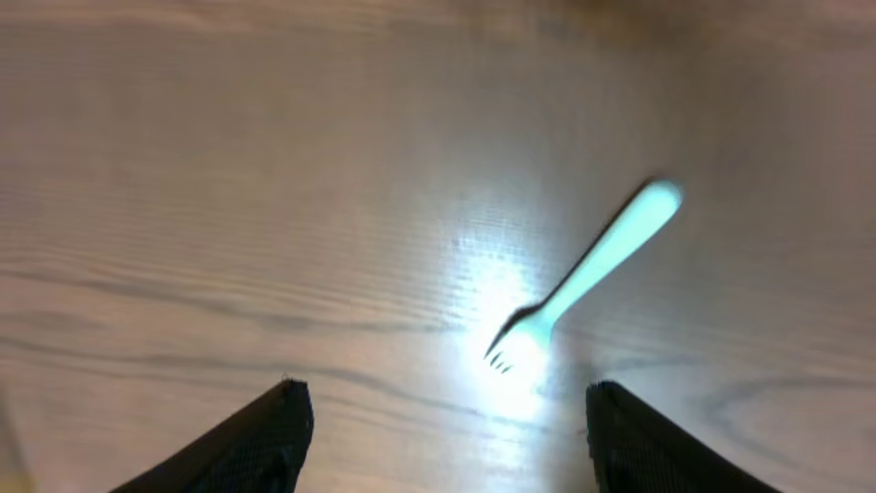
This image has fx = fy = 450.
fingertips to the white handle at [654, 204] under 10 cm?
No.
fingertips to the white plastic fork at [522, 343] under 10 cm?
No.
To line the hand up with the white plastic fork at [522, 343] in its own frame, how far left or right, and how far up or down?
Right by 5.1 cm and down by 10.4 cm.
